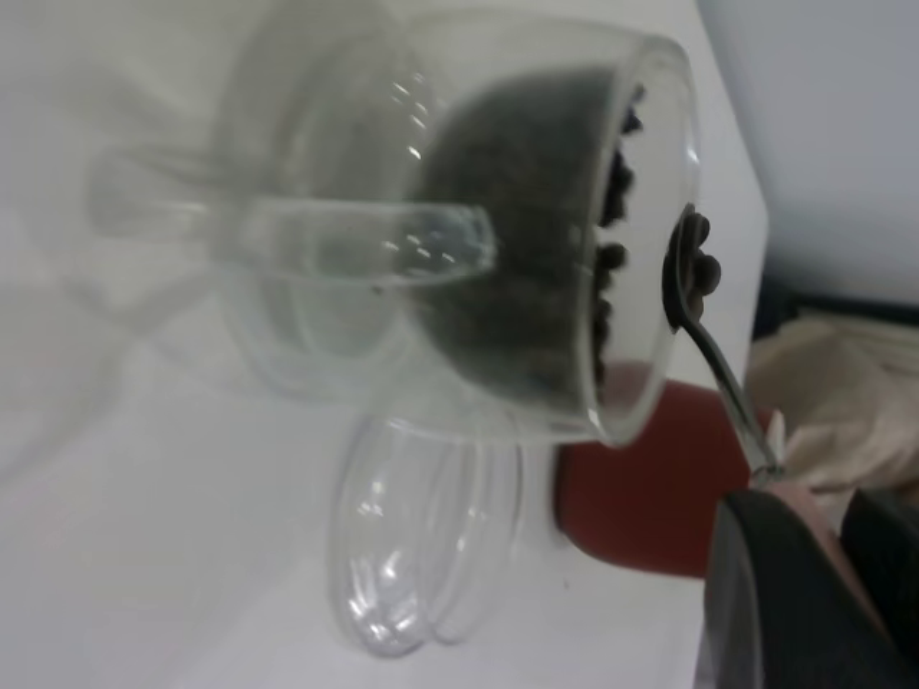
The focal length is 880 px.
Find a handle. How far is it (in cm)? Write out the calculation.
Pixel: (148, 193)
Opposite edges: (88, 187), (493, 264)
Size in the image = sqrt((493 - 88)^2 + (264 - 187)^2) = 412 px
True size ≈ 7.6 cm
Distance = focal length * true size / size in the image = 880 * 7.6 / 412 = 16.2 cm
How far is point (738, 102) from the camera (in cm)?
67.6
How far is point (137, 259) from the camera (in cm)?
17.4
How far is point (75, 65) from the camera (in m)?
0.156
